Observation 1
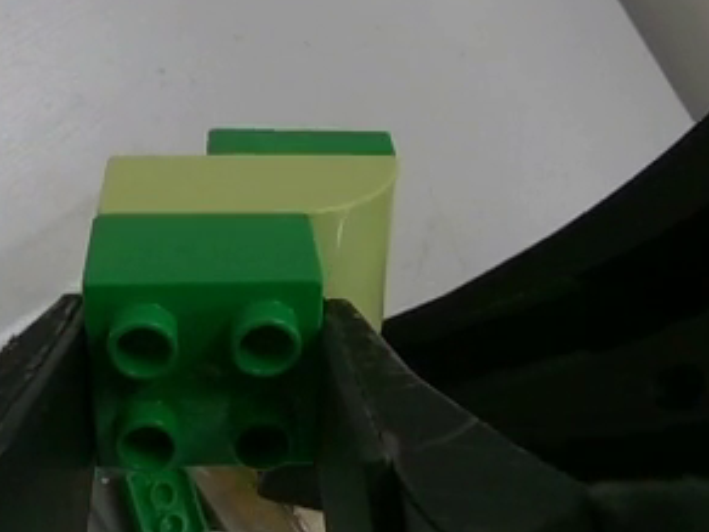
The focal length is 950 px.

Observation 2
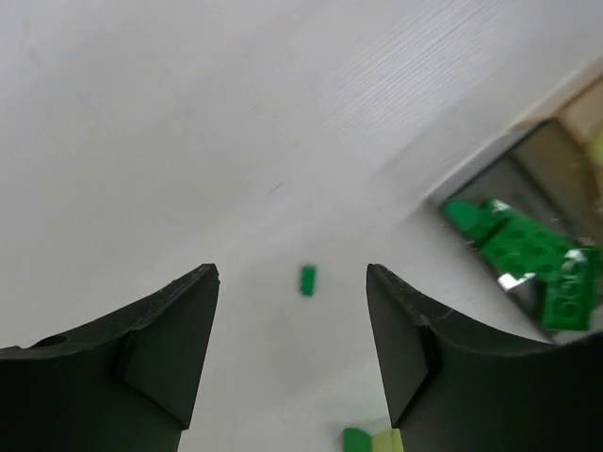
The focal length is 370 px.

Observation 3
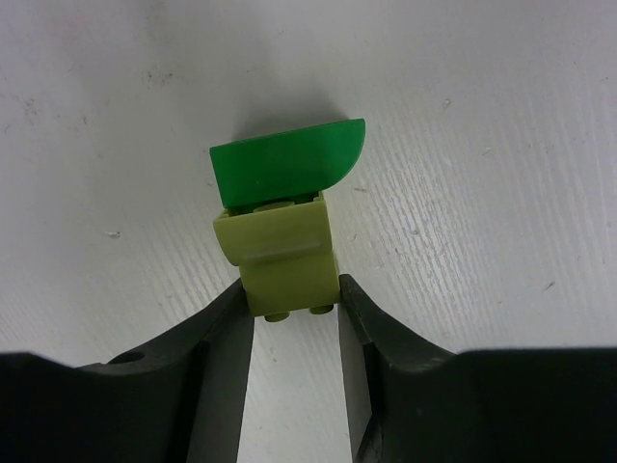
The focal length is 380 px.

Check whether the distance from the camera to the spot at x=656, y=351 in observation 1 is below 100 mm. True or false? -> false
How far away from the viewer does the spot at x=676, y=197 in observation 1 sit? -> Estimated at 181 mm.
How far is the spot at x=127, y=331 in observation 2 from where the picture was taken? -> Somewhere near 81 mm.
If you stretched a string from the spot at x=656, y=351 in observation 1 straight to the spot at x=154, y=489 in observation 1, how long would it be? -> Just about 326 mm.
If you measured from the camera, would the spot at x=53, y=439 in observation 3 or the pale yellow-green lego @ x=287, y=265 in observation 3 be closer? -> It looks like the spot at x=53, y=439 in observation 3 is nearer.
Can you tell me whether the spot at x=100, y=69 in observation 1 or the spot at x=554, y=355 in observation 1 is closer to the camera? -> The spot at x=554, y=355 in observation 1 is nearer.
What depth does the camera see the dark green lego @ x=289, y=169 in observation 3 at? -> I'd estimate 119 mm.
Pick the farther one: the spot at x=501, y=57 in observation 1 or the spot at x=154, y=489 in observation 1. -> The spot at x=501, y=57 in observation 1.
